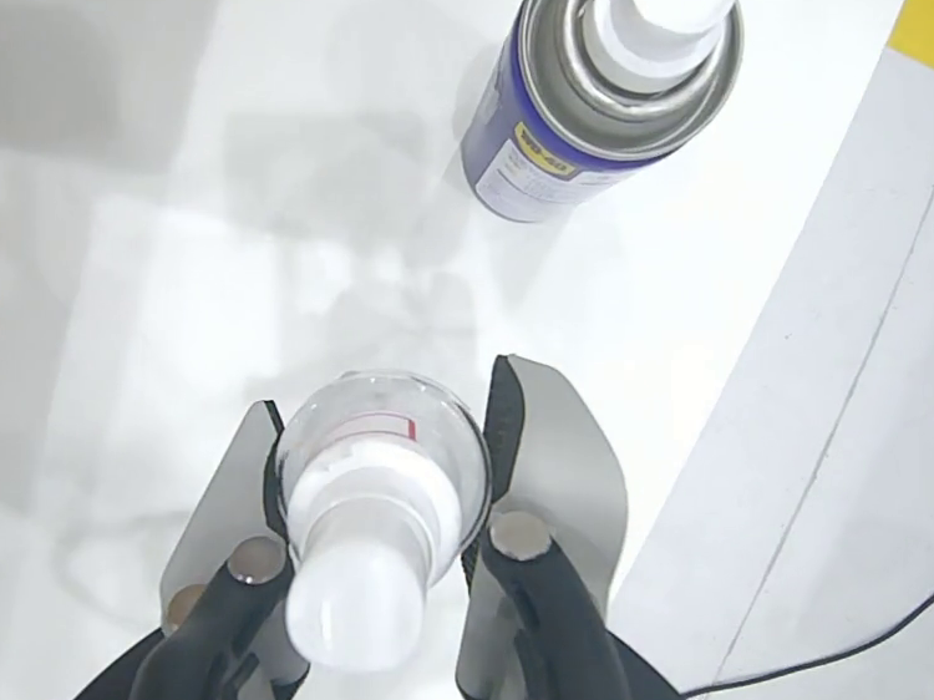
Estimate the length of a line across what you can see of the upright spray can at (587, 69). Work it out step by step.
True size ≈ 4.4 cm
Endpoints: (509, 36), (710, 123)
Size in the image = sqrt((710 - 509)^2 + (123 - 36)^2) = 219 px
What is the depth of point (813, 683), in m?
0.871
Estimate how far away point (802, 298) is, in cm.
76.8
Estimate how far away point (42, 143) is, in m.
0.205
